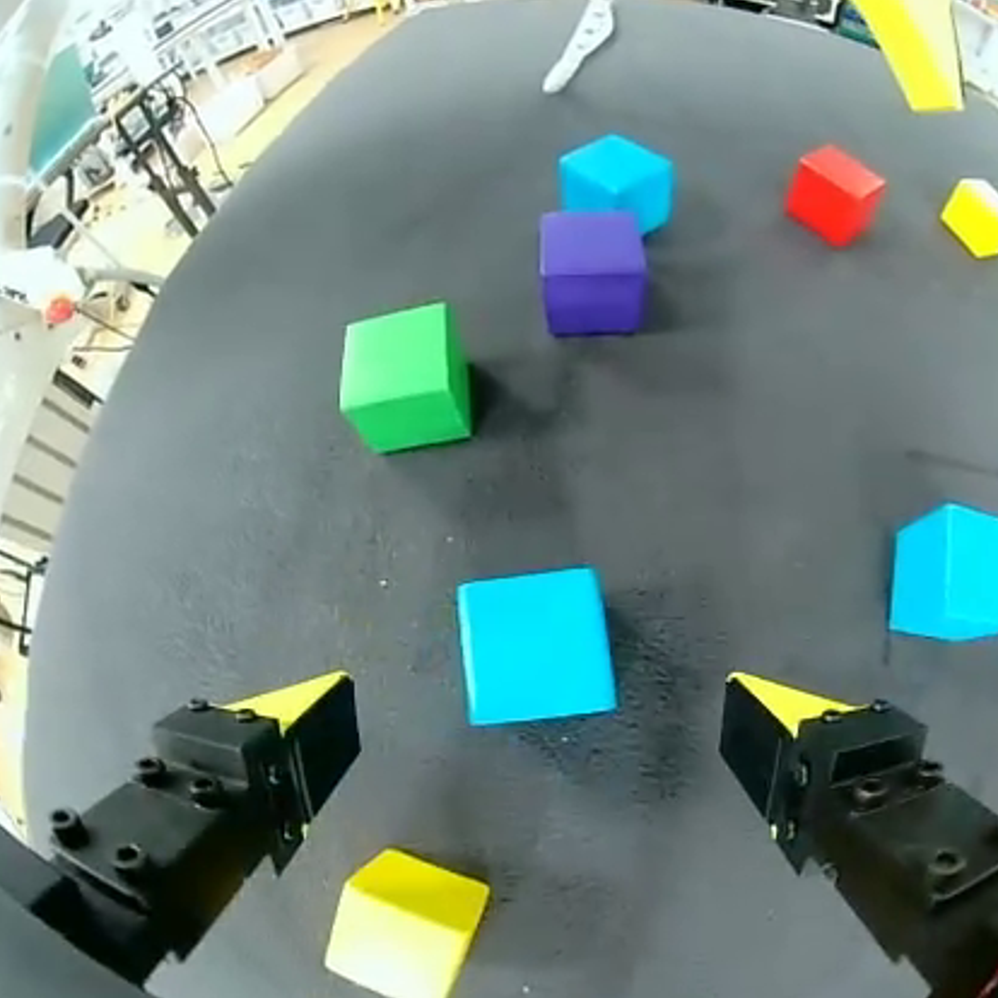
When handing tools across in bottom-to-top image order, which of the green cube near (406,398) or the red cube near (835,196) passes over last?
The red cube
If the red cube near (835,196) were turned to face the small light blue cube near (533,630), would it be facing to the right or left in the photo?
Left
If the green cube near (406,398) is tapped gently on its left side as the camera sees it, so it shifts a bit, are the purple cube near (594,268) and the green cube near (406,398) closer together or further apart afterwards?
Closer together
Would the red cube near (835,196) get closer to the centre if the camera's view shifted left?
No
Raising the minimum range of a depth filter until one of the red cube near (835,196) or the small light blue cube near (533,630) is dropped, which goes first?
The small light blue cube
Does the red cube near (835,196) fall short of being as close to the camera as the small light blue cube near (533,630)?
Yes
